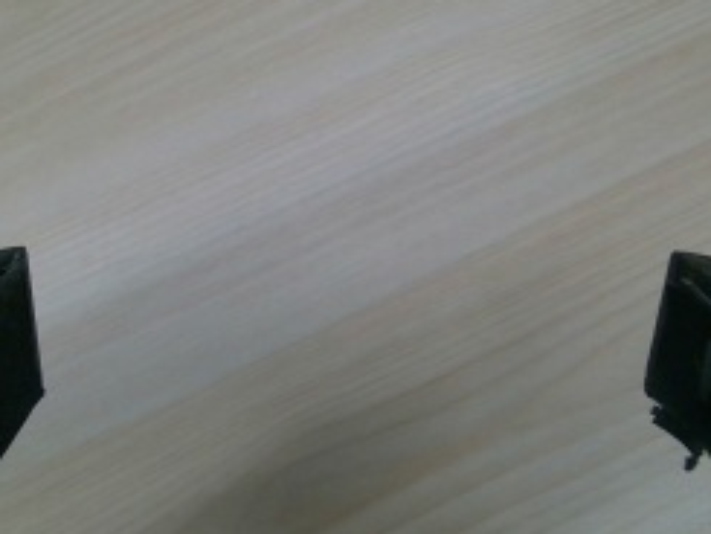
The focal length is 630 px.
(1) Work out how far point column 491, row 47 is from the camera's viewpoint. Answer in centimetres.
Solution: 18.0 centimeters
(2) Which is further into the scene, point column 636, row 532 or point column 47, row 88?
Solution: point column 47, row 88
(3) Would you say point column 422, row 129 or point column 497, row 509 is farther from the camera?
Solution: point column 422, row 129
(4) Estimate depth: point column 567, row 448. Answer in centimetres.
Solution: 14.7 centimeters
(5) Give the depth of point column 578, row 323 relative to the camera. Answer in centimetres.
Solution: 15.6 centimeters
